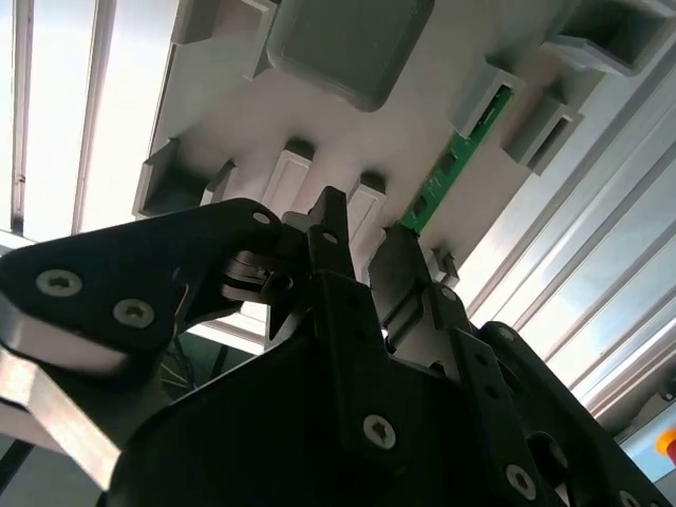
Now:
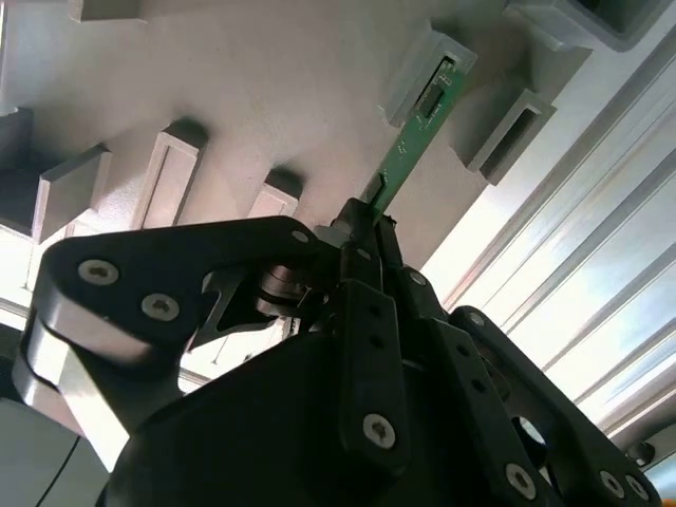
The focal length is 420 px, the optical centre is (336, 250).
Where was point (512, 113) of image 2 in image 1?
[552, 121]
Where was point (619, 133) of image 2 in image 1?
[632, 129]
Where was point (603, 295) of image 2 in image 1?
[626, 258]
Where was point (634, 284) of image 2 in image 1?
[651, 248]
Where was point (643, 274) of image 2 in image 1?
[658, 239]
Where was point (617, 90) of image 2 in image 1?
[629, 96]
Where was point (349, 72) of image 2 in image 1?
[424, 97]
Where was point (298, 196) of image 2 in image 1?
[384, 192]
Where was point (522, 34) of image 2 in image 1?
[555, 61]
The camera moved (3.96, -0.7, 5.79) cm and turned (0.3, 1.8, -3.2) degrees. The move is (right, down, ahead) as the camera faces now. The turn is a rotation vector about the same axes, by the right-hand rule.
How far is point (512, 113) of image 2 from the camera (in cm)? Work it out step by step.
Match in image 1: (552, 121)
Lens distortion: small
With the camera's turn undone = (552, 121) rotated by (-0.3, -1.8, 3.2) degrees = (542, 137)
Disparity in x = 542 - 512 = 30 px
Pixels from centre = 542 - 336 = 206 px
Depth = (focal length · move right - pixels from centre · move ahead) / disparity = (420 · 3.96 - 206 · 5.79) / 30 = (1663.2 - 1192.74) / 30 = 470.46 / 30 = 15.7 cm
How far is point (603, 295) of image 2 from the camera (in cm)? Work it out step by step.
Match in image 1: (626, 258)
Lens distortion: small
With the camera's turn undone = (626, 258) rotated by (-0.3, -1.8, 3.2) degrees = (606, 275)
Disparity in y = 275 - 295 = -20 px
Pixels from centre = 275 - 250 = 25 px
Depth = (focal length · move down - pixels from centre · move ahead) / disparity = (420 · (-0.7) - 25 · 5.79) / (-20) = (-294 - 144.75) / (-20) = -438.75 / (-20) = 21.9 cm
